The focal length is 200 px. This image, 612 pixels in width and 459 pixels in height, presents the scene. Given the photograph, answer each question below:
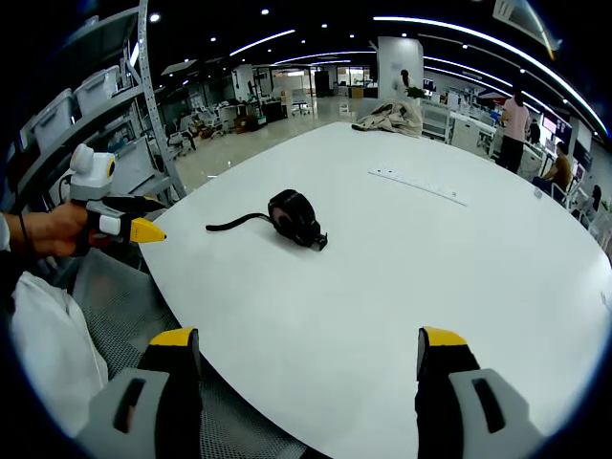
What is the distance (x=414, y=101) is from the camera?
100.73 inches

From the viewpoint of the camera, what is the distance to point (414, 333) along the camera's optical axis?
0.223m

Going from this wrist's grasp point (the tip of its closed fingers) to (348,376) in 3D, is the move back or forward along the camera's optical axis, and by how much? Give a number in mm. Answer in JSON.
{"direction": "forward", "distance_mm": 71}

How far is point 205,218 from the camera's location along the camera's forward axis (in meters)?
0.457

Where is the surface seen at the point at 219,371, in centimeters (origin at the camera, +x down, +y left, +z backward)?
(17.9, 12.0, -20.5)

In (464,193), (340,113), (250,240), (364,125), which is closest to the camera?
(250,240)

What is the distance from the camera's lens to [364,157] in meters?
0.638

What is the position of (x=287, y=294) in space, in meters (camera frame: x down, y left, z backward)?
(0.086, 0.033, -0.291)

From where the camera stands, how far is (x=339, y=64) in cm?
456.5

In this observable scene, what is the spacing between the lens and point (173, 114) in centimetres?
395.2

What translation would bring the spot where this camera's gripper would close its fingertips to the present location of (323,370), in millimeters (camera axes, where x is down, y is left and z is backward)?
(100, -13, -80)

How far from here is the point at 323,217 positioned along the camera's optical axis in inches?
16.27

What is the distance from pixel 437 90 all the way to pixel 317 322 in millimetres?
6518

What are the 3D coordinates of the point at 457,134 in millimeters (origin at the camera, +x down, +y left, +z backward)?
(-1489, -2161, -2098)

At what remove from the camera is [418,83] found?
3.656m

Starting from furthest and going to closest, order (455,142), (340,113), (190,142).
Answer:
(340,113) → (190,142) → (455,142)

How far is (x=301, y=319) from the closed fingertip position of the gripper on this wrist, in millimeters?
144

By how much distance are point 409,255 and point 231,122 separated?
17.355ft

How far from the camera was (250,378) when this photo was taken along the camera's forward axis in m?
0.201

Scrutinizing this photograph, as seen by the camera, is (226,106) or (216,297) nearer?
(216,297)

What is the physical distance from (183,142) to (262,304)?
15.666ft

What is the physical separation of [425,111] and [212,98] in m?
5.561

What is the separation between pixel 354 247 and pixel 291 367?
221 millimetres

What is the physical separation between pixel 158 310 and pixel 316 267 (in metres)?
0.311

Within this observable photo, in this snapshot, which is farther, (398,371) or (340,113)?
(340,113)

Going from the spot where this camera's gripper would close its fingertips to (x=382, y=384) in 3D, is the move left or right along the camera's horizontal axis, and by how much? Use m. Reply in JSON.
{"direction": "right", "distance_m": 0.083}
